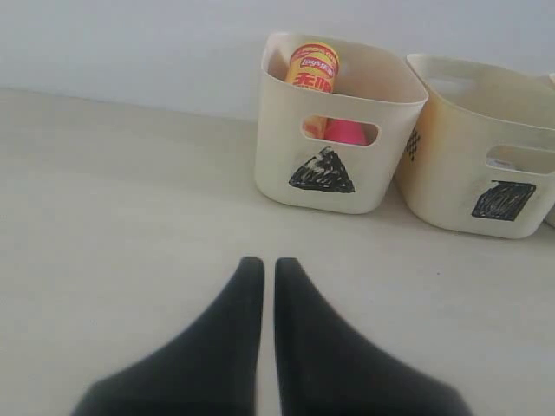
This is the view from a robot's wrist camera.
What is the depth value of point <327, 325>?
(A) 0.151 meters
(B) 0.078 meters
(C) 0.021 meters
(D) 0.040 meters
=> (B)
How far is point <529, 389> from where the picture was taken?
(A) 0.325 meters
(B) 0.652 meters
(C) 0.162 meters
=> (A)
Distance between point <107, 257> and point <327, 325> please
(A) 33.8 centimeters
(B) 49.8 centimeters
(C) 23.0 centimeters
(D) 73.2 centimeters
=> (A)
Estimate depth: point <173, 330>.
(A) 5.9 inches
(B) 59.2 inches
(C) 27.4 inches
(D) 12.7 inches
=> (D)
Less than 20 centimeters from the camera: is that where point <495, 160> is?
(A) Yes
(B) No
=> (B)
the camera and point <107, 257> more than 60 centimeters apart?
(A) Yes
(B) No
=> (B)
